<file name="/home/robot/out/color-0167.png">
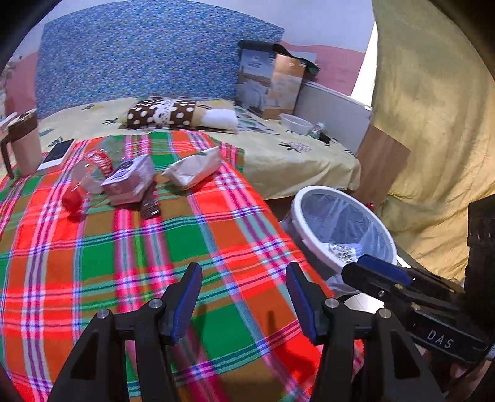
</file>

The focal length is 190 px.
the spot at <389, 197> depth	883 mm
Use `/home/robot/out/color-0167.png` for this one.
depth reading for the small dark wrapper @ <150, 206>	218 mm
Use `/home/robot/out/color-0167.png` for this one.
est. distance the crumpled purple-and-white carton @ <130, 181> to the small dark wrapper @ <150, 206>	41 mm
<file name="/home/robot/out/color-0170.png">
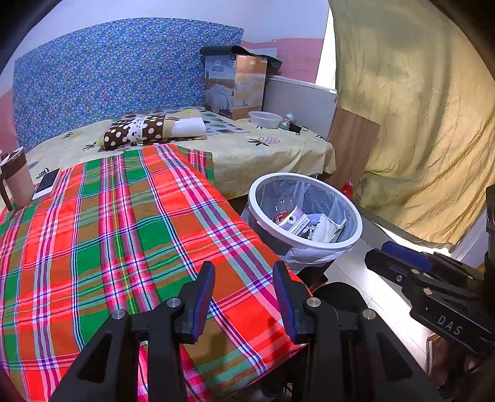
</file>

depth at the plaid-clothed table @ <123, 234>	235 mm
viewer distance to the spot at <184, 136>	760 mm
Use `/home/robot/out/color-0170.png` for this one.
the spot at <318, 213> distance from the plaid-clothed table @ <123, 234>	415 mm
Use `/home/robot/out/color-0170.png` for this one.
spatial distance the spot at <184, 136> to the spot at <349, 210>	713 mm
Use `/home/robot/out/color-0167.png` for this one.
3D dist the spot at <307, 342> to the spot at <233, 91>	1634 mm
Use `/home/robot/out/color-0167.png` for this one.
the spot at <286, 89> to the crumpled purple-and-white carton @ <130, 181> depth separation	889 mm
